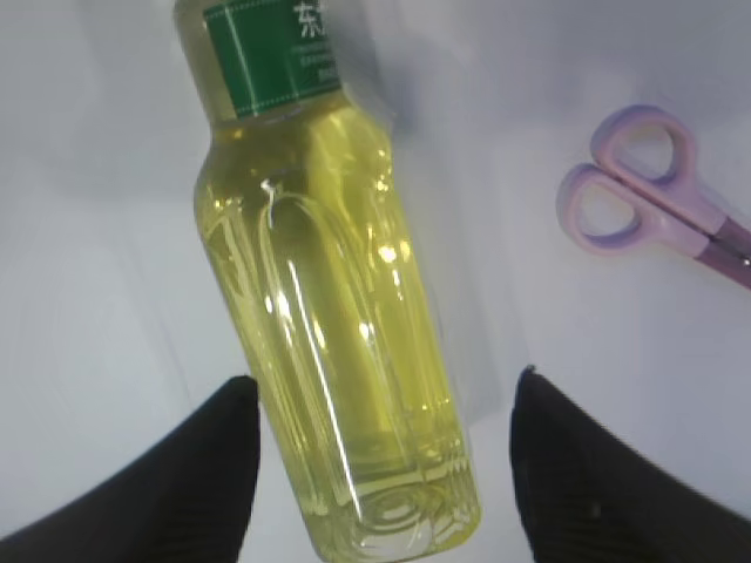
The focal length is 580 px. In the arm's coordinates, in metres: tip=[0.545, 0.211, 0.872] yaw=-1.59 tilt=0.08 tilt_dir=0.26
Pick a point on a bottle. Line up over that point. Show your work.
Bottle: at (335, 353)
Spot straight below the gripper: (388, 312)
Gap right in the picture: about -0.016 m
Gap up in the picture: about -0.010 m
Picture right, in the arm's axes = (cos(yaw), sin(yaw)) = (cos(-1.59), sin(-1.59)) = (-0.019, -1.000)
Picture up, in the arm's axes = (-sin(yaw), cos(yaw)) = (1.000, -0.019)
Move = gap right * picture right + gap up * picture up = -0.016 * (-0.019, -1.000) + (-0.010) * (1.000, -0.019) = (-0.010, 0.016) m
Target = tip + move = (0.545, 0.211) + (-0.010, 0.016) = (0.535, 0.227) m
Distance to move = sqrt((-0.010)^2 + 0.016^2) = 0.019 m
Already lined up (within 0.02 m)? 0.019 < 0.02, so yes
